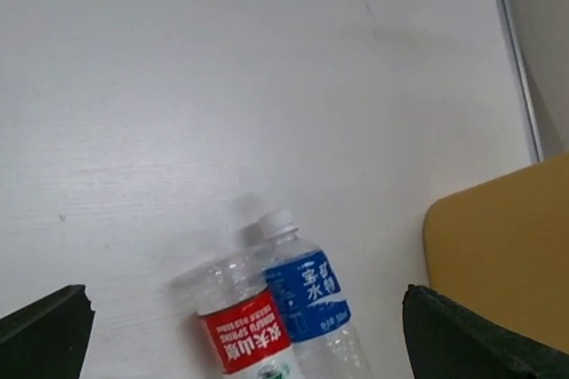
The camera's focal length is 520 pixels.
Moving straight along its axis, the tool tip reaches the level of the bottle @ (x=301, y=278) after 17.2 cm.
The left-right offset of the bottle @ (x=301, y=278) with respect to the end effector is 3.8 cm right.
